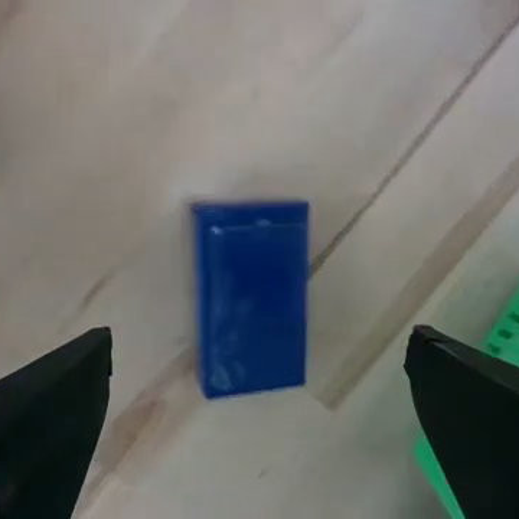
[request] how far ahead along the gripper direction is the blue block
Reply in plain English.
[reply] The approach depth from the fingertips to the blue block is about 3.3 cm.
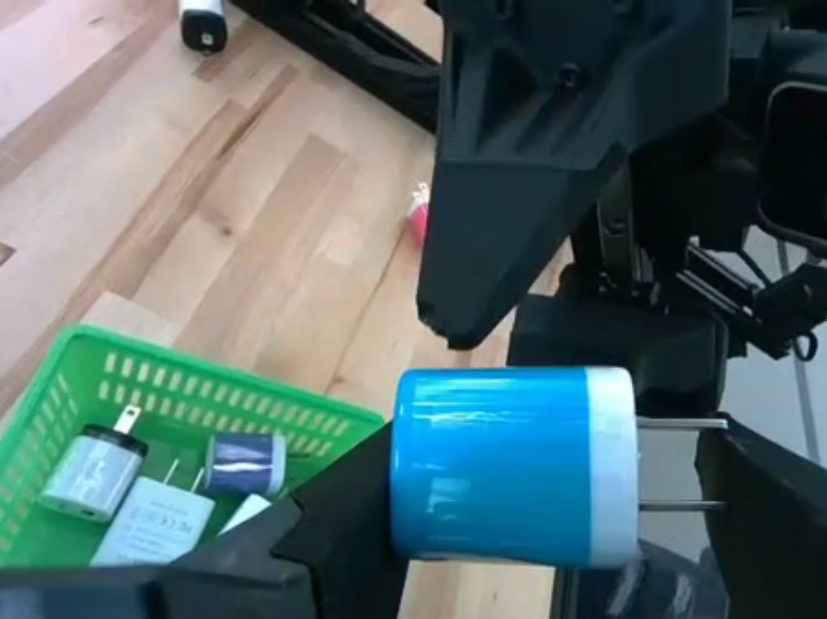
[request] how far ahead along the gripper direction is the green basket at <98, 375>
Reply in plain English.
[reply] The approach depth from the fingertips to the green basket at <98, 375> is about 15.6 cm.
